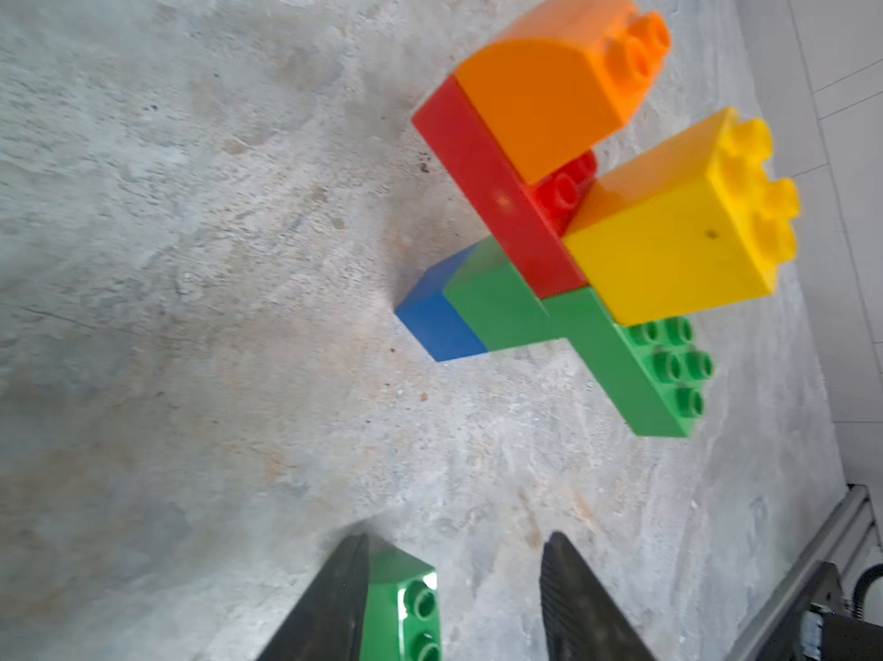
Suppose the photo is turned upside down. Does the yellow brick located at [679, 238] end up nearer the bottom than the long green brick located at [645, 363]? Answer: yes
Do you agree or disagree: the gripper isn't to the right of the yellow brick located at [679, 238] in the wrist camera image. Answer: agree
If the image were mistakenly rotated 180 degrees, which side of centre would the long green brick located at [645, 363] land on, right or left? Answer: left
